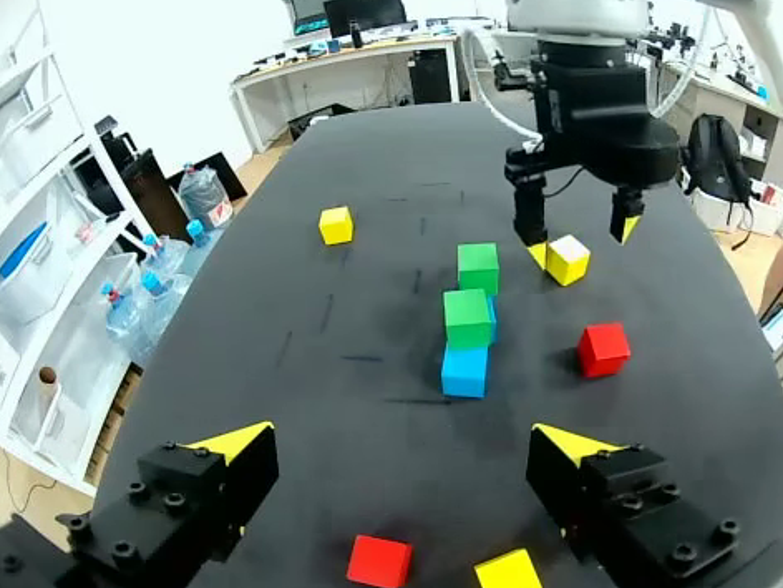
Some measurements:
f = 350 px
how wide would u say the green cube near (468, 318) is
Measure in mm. 30 mm.
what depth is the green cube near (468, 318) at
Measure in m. 0.23 m.
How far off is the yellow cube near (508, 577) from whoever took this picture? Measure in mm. 141 mm.
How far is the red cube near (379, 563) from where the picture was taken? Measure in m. 0.16 m.
